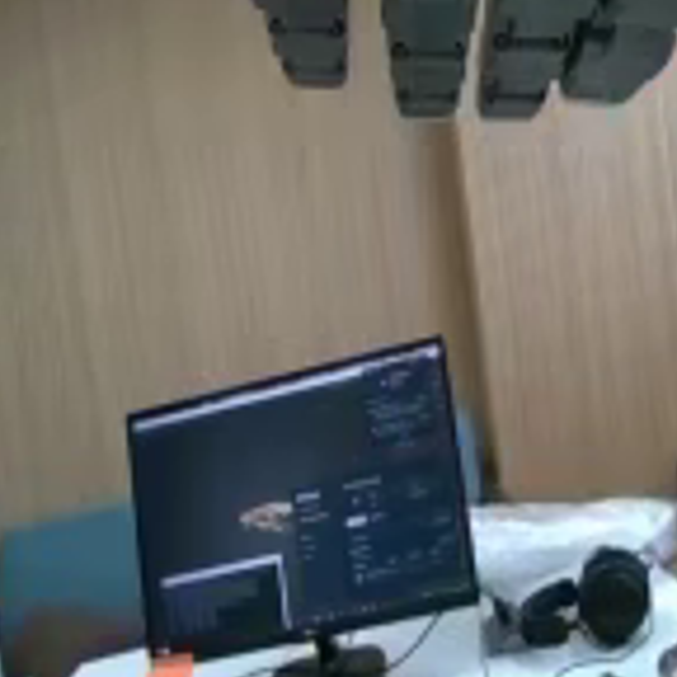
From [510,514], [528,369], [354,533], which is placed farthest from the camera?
[528,369]

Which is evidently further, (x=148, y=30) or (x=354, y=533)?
(x=148, y=30)

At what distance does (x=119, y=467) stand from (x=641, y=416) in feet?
7.02

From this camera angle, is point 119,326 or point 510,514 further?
point 119,326

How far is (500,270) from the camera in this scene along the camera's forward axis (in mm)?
2525

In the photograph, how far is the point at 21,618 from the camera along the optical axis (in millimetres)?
2395

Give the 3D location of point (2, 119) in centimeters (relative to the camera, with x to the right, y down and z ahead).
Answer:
(-137.9, -67.6, 277.3)

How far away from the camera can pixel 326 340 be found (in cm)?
273.4

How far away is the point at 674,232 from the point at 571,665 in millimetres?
2020

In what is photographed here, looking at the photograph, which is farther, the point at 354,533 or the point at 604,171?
the point at 604,171

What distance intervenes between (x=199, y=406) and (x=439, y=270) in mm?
1805

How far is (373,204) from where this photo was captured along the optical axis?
108.45 inches

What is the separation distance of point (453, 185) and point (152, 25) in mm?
1354

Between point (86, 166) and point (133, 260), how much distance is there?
1.152ft

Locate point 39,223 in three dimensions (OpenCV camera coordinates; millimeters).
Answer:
(-1227, -356, 2763)

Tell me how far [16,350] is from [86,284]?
352 mm

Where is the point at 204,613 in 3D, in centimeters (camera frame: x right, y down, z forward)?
(-21.5, 33.6, 104.7)

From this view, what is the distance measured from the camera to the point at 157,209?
9.054 ft

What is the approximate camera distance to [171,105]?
276.9 cm

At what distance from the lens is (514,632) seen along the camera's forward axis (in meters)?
1.04

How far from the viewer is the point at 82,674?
1335 mm

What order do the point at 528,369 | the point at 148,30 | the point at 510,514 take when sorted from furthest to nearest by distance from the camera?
1. the point at 148,30
2. the point at 528,369
3. the point at 510,514

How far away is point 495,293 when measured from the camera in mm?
2522
